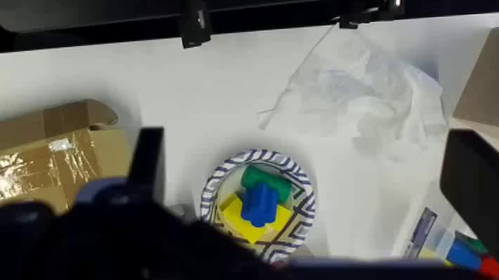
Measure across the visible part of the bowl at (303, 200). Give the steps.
Actual span ≈ 15.2 cm
Edges: (215, 168), (309, 229)
Span in pixels = √((309 - 215)² + (229 - 168)²) = 112 px
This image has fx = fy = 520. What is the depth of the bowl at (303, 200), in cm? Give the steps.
Depth = focal length · actual span / span in pixels = 520 · 15.2 / 112 = 70.6 cm
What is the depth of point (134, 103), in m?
0.686
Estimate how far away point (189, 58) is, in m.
0.689
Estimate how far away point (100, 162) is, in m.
0.623
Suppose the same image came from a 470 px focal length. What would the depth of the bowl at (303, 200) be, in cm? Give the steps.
Depth = focal length · actual span / span in pixels = 470 · 15.2 / 112 = 63.8 cm
